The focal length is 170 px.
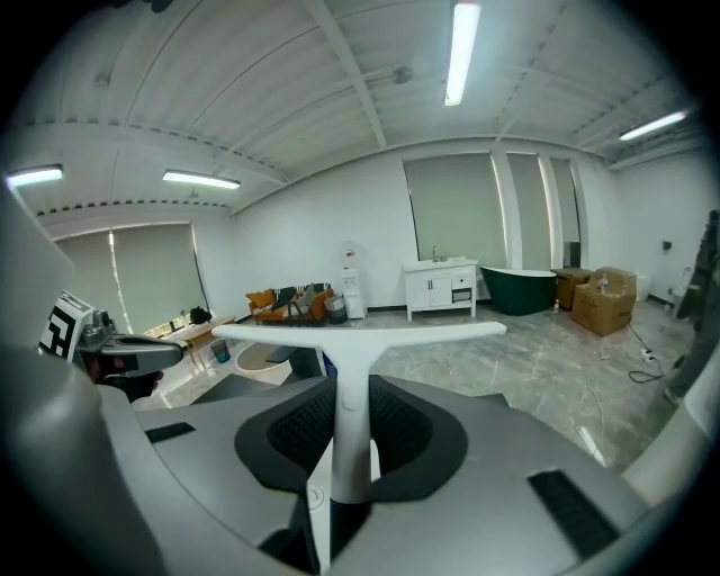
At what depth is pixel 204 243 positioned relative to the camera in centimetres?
279.0

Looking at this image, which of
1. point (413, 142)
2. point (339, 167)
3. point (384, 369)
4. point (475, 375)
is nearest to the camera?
point (475, 375)

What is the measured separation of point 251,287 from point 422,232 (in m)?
3.87

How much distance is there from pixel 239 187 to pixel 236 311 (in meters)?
2.67

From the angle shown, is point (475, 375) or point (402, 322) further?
point (402, 322)

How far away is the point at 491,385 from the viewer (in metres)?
1.01

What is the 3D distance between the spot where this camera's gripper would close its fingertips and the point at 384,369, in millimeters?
1594

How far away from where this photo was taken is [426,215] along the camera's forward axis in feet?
8.00

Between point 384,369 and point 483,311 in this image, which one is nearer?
point 384,369

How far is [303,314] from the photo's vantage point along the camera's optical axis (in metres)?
2.27

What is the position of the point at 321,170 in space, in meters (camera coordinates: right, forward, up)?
(-0.590, 2.476, 2.061)

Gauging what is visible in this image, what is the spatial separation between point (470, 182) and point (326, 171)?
2.42 metres

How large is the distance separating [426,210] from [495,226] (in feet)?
3.79

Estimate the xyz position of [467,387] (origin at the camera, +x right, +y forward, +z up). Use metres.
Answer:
(0.859, 1.076, -0.735)

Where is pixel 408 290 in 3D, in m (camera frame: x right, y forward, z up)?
(0.726, 2.281, 0.023)

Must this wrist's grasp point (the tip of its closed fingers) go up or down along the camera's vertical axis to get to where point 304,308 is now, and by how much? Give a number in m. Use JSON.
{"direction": "down", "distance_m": 0.177}

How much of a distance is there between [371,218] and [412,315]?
66.24 inches

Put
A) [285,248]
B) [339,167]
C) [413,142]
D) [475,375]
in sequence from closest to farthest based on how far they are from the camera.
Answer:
[475,375] < [413,142] < [339,167] < [285,248]

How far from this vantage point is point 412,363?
1.51 metres

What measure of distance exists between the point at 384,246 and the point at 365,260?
39.4cm

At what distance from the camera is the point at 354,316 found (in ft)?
9.25

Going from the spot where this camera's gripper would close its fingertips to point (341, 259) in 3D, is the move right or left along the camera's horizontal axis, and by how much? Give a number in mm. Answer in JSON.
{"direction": "left", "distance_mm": 232}

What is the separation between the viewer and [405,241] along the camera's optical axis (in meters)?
2.58

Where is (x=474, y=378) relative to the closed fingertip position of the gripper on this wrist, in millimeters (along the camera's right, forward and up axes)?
(968, 1029, -648)

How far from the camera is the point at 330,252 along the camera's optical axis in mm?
2979

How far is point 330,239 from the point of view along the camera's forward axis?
9.578 ft

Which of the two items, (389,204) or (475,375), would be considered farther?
(389,204)
